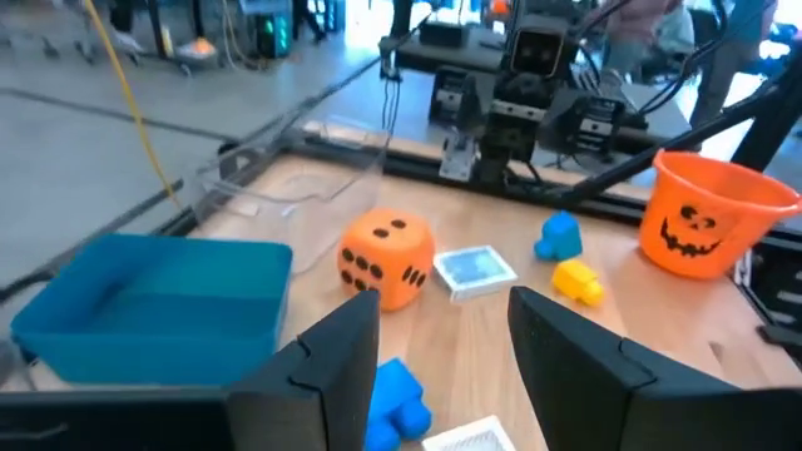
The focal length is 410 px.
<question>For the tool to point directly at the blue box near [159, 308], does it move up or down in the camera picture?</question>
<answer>down</answer>
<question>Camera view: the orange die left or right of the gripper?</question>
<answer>left</answer>
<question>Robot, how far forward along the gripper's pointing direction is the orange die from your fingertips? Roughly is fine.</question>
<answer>27 cm</answer>
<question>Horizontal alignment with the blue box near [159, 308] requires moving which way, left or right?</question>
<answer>left</answer>
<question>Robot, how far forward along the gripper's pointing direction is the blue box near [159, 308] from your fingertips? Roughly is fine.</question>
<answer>25 cm</answer>
